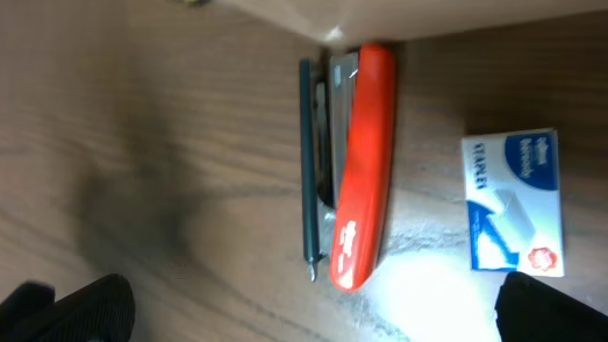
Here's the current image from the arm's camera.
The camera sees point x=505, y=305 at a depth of 4 in.
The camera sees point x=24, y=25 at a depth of 11 in.
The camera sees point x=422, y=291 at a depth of 7 in.
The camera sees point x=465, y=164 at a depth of 6 in.
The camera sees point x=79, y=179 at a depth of 11 in.
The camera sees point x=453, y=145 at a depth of 6 in.
